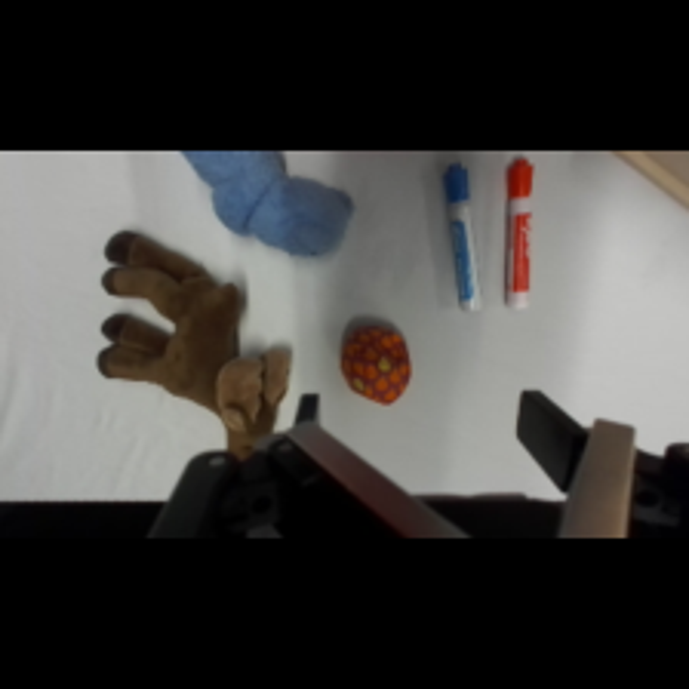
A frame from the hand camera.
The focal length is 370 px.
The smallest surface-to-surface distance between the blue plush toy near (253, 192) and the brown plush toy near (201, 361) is 42mm.
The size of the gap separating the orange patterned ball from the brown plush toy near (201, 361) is 55mm.
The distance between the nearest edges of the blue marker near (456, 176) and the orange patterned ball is 60mm.
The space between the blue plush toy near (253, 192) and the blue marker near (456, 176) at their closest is 78mm.
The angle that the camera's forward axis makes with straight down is 18 degrees.
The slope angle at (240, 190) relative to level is 10 degrees.
